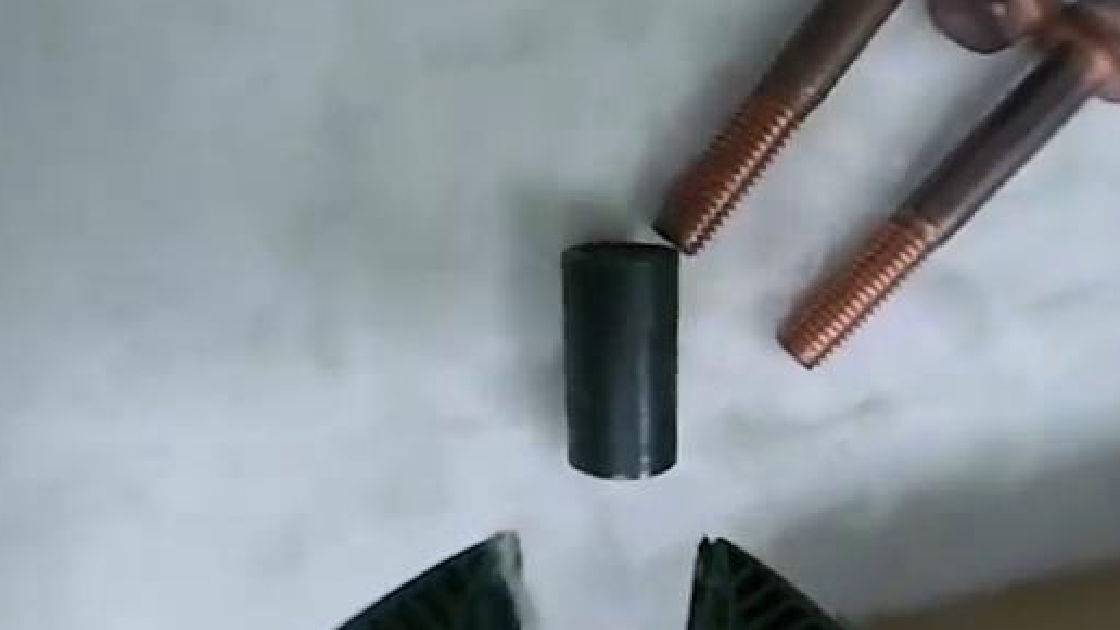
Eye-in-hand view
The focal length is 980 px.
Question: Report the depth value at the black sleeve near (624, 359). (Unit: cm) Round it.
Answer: Around 15 cm

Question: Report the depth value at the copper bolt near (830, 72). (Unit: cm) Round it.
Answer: Around 16 cm

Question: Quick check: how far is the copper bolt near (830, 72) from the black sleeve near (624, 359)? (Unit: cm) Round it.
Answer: Around 6 cm

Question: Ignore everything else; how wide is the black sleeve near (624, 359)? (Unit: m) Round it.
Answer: Around 0.02 m

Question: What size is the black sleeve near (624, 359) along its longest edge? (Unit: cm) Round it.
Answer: Around 4 cm

